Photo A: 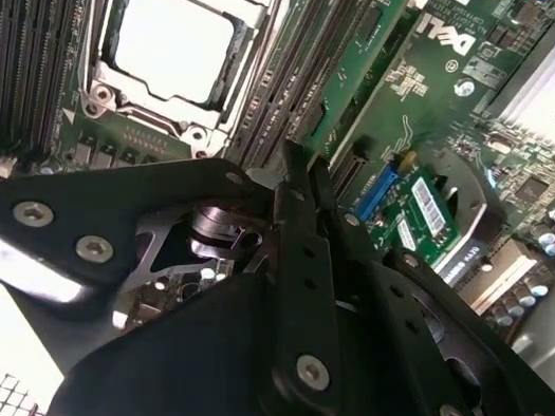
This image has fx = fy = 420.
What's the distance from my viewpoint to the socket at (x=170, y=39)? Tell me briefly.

Its depth is about 0.170 m.

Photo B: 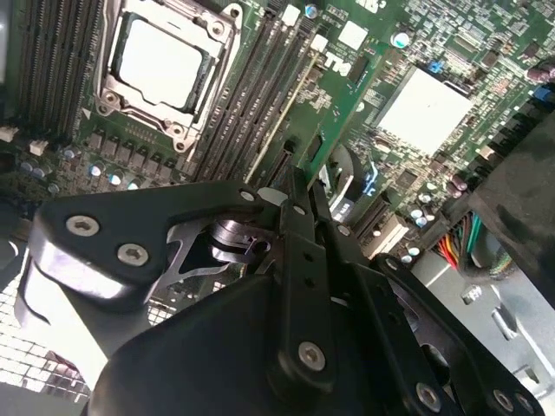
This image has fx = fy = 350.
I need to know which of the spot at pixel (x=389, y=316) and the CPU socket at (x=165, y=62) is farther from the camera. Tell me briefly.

The CPU socket at (x=165, y=62) is the farther one.

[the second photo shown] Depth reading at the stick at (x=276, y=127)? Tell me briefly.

Close to 0.230 m.

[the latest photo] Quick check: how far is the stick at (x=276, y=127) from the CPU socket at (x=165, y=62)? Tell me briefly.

It comes to 0.079 m.

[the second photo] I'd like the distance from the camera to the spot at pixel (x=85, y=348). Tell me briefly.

I'd say 0.069 m.

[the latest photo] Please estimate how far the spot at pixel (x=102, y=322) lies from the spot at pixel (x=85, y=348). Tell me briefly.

Straight line: 0.006 m.

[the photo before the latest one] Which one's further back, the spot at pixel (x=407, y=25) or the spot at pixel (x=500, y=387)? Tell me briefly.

The spot at pixel (x=407, y=25) sits farther back.

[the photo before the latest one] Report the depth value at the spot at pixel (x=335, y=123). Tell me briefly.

Looks like 0.158 m.

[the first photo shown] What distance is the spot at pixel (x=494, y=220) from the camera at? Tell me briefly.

Maybe 0.139 m.

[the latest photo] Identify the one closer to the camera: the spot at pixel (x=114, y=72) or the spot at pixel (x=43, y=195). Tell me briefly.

The spot at pixel (x=114, y=72), I think.

